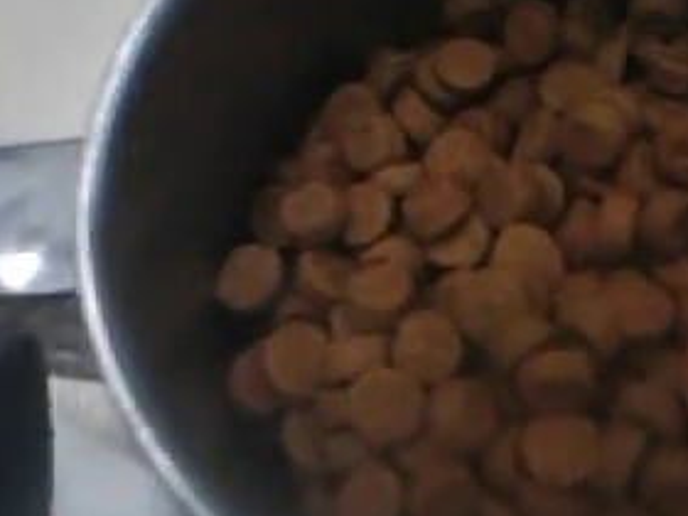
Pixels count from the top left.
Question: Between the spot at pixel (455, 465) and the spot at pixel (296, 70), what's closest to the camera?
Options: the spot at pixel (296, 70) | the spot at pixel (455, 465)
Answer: the spot at pixel (455, 465)

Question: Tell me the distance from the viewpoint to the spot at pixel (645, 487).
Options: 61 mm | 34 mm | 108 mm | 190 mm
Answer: 108 mm

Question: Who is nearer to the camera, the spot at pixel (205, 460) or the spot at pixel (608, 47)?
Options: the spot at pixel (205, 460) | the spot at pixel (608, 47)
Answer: the spot at pixel (205, 460)

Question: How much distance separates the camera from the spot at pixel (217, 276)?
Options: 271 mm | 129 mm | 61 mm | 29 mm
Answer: 129 mm

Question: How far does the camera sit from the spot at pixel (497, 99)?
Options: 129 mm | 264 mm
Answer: 129 mm

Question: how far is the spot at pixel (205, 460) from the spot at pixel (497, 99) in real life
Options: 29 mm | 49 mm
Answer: 49 mm

